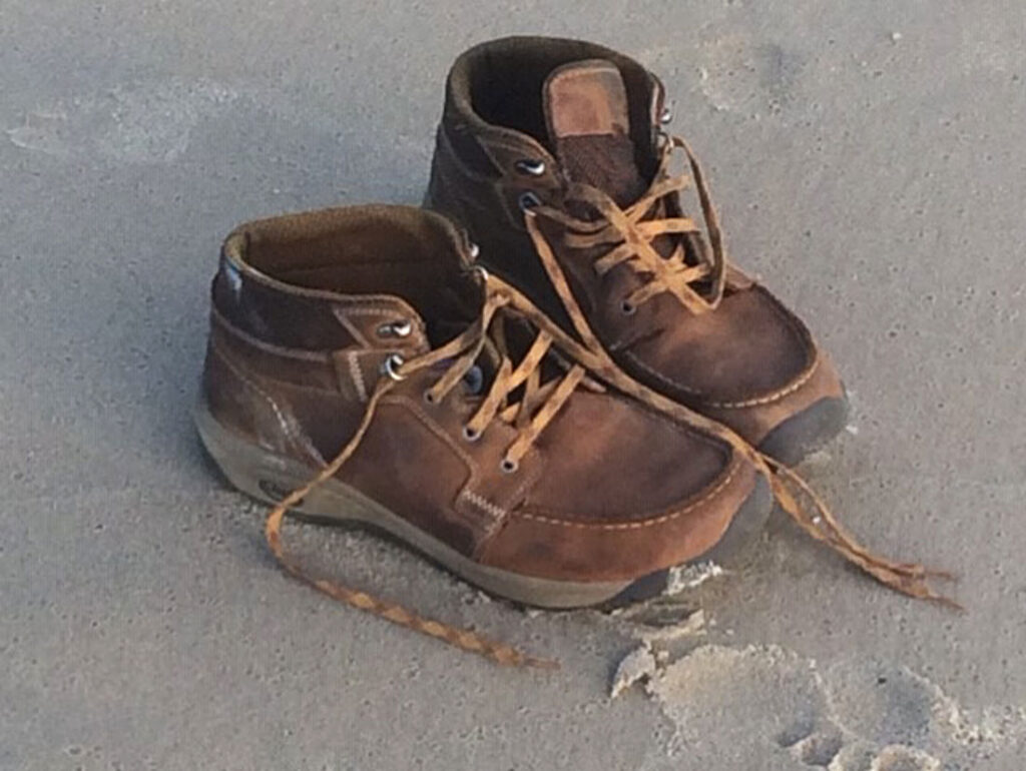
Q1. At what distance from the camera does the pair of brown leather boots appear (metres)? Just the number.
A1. 1.33

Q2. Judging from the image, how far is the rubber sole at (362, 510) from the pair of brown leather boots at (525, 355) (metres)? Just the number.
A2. 0.10

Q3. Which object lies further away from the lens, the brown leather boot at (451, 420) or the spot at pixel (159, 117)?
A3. spot at pixel (159, 117)

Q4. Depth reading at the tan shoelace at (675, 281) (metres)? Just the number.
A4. 1.36

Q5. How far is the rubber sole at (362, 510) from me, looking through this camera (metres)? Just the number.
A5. 1.32

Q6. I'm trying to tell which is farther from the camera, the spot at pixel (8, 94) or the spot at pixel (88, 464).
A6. spot at pixel (8, 94)

